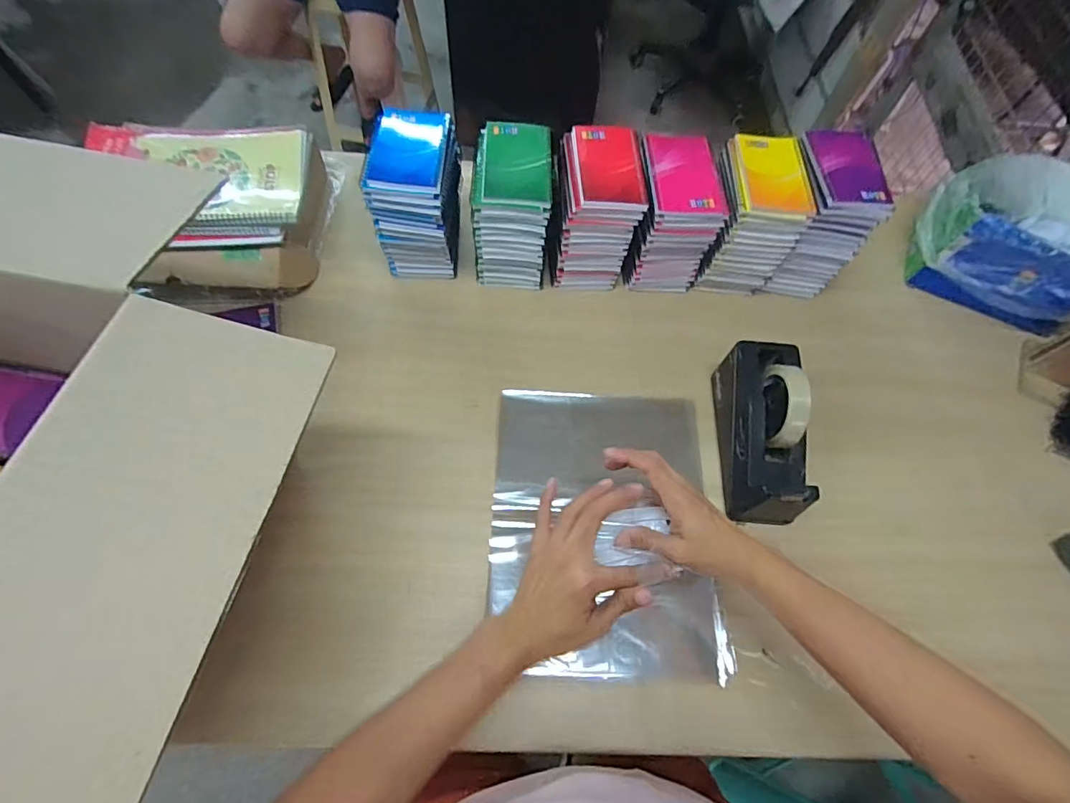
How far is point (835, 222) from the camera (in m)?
0.630
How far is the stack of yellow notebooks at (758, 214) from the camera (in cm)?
67.2
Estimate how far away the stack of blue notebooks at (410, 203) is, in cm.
66.5
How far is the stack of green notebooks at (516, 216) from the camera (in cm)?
66.6
